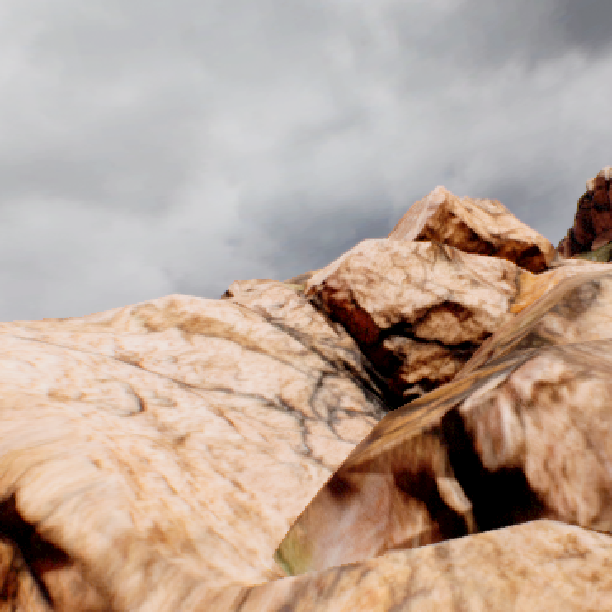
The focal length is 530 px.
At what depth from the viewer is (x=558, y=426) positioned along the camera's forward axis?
22.8ft

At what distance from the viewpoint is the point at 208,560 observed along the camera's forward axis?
767 cm

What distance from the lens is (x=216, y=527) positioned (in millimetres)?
8910

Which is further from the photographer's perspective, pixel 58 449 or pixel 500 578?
pixel 58 449

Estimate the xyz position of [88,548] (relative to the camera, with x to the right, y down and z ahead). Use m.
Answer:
(-2.81, 3.23, 7.36)

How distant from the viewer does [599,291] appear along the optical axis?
40.3ft

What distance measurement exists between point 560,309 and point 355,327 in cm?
979

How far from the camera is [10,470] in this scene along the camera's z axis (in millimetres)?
8929

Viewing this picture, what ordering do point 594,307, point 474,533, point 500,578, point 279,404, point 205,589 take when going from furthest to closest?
point 279,404 > point 594,307 > point 474,533 > point 205,589 > point 500,578

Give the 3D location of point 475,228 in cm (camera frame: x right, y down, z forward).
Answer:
(807, -359, 2403)

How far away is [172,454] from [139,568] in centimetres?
444

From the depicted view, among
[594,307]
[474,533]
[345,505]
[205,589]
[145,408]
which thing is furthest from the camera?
[145,408]

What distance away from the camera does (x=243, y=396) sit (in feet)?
53.2

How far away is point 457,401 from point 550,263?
63.6 feet

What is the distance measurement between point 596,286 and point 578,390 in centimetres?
668

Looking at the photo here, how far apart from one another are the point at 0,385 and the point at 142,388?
3.46 meters

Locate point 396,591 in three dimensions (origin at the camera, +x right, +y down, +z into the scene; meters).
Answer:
(1.13, 3.50, 6.22)

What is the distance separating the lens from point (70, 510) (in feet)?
26.1

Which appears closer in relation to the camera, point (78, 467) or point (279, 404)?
point (78, 467)

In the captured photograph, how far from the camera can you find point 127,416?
12.6m

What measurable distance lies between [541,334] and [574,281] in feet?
12.2

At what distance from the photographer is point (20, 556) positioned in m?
7.85

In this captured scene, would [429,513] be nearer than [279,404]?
Yes
